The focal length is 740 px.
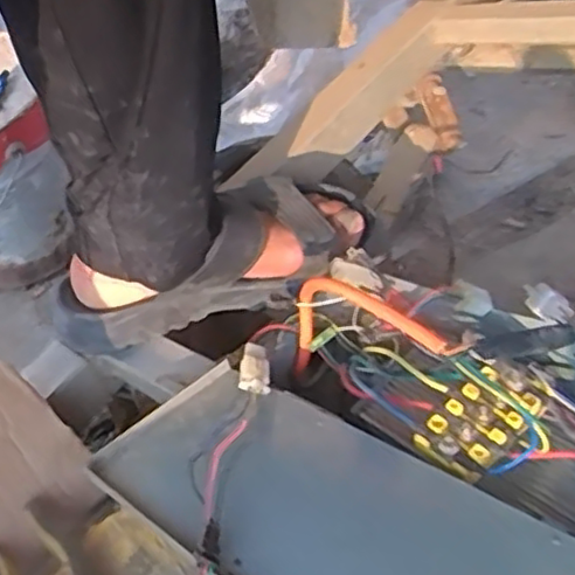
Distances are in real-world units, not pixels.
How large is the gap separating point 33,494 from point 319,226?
0.30 metres

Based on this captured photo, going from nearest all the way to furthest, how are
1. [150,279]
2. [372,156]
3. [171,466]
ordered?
[171,466] → [150,279] → [372,156]

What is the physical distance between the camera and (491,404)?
1.536 ft

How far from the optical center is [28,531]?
1.664 ft

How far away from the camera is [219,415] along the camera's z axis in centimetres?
49.6

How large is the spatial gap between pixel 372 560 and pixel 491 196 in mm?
1105

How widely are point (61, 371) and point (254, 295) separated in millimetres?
176

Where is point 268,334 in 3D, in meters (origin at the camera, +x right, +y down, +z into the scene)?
(-0.017, 0.033, 0.568)

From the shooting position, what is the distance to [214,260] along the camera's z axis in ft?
1.89

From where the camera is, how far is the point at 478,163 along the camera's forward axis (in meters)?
1.48

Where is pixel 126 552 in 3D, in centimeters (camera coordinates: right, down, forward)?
(-10.0, 15.7, 46.5)

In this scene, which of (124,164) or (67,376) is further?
(67,376)

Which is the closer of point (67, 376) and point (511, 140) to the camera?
point (67, 376)

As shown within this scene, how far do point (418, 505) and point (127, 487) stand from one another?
15.9cm

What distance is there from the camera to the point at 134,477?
0.45 metres

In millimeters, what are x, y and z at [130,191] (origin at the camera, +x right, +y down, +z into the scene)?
(-106, -64, 481)

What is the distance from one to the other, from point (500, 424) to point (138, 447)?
0.703 ft

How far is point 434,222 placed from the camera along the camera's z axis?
4.394 feet

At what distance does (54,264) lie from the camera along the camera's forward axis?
1.22 meters

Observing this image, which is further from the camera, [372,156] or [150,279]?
[372,156]

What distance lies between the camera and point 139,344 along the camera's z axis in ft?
1.94

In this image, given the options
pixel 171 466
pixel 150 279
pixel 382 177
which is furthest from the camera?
pixel 382 177

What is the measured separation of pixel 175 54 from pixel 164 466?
0.811 feet
